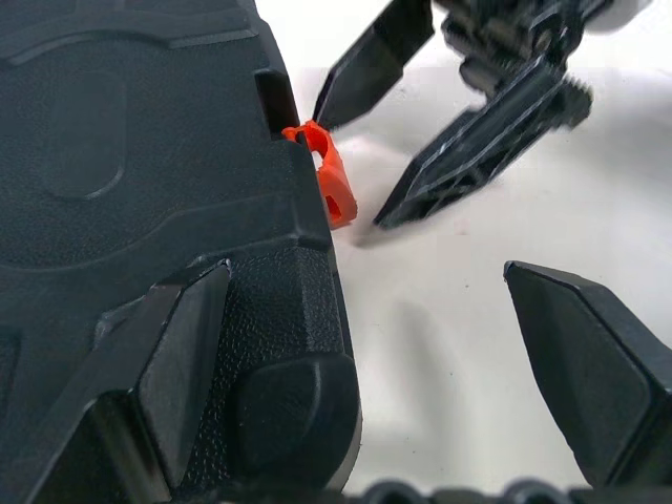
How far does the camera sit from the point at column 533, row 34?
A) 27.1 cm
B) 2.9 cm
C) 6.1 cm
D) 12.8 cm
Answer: D
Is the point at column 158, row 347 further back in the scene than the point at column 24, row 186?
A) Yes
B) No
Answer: B
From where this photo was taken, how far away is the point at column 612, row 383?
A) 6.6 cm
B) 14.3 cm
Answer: A
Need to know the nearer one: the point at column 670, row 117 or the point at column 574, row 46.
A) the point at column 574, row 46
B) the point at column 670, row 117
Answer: A
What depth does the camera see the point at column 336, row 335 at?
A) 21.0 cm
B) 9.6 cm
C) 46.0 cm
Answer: B
